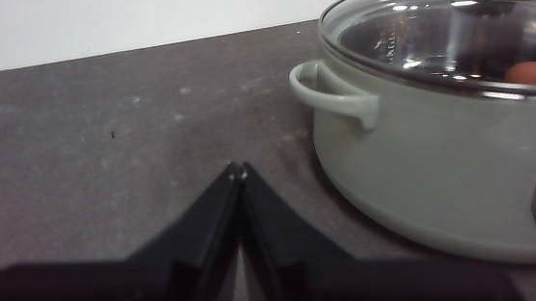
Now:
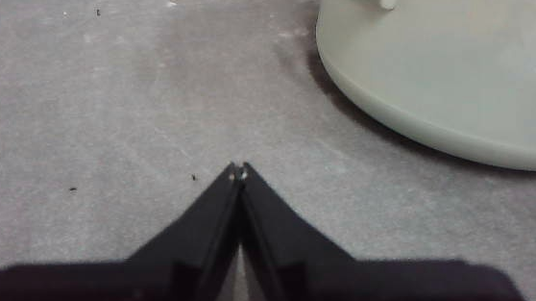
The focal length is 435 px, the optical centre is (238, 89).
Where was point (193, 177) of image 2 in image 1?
out of view
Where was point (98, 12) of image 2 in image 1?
[113, 135]
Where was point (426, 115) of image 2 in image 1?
[423, 223]
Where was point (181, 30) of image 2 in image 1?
[190, 144]
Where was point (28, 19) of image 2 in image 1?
[49, 150]
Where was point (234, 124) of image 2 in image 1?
hidden
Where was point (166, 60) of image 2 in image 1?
[179, 178]
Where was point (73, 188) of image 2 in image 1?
out of view
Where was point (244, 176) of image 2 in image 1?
on the gripper
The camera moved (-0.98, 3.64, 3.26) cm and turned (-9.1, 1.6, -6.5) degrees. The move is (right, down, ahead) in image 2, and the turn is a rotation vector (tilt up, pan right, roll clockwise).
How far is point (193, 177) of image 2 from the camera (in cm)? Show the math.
In image 1: out of view, so can't triangulate
Depth by eye ~ 27.6 cm
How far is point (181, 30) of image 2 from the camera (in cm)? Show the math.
In image 1: (190, 144)
Lens distortion: small
Corrected for the turn = (190, 144) rotated by (9.1, -1.6, 6.5) degrees = (176, 68)
Parallax in y = 68 - 30 = 38 px
Pixels from centre = 68 - 89 = -21 px
Depth = (focal length * move down - pixels from centre * move ahead) / parallax = (435 * 3.64 - (-21) * 3.26) / 38 = (1583.4 - (-68.46)) / 38 = 1651.86 / 38 = 43.5 cm
